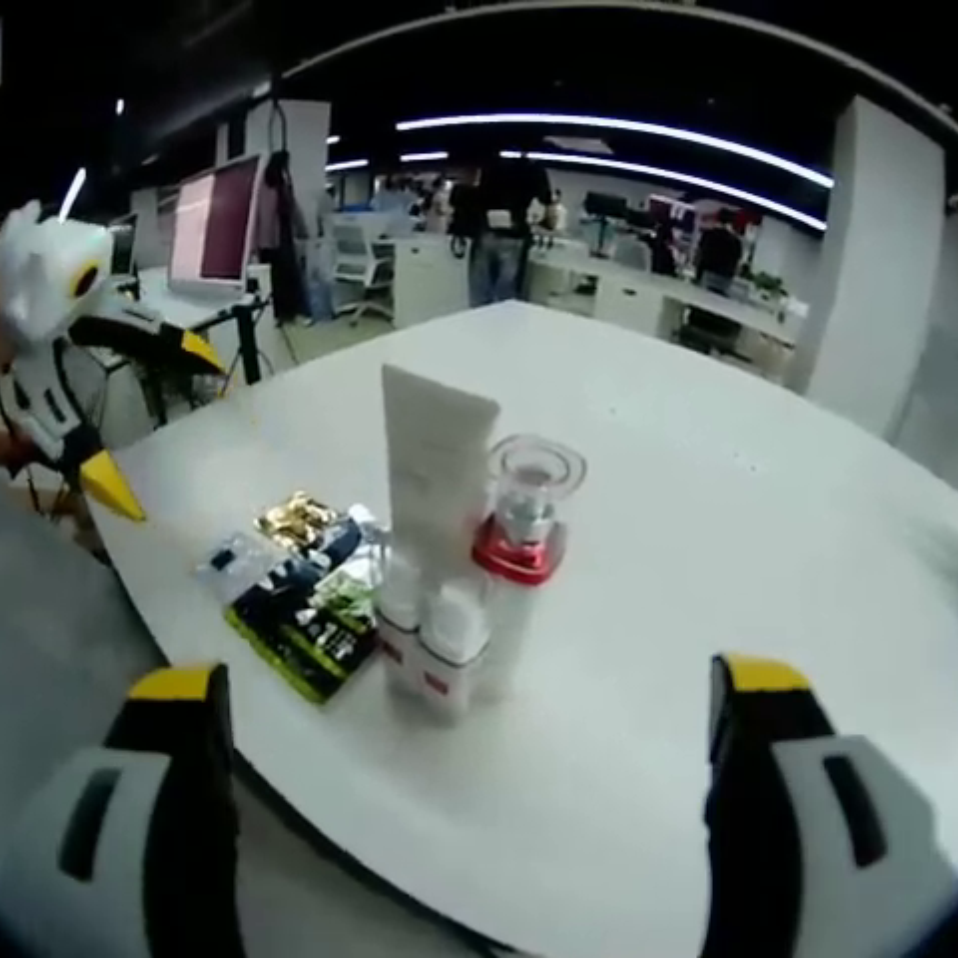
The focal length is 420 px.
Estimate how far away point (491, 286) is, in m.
2.397
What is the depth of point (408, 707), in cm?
22.8
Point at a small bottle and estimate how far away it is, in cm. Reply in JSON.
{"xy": [454, 629], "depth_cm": 17.0}
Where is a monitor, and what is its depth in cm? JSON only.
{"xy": [218, 200], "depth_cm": 49.4}
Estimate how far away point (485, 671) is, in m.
0.215
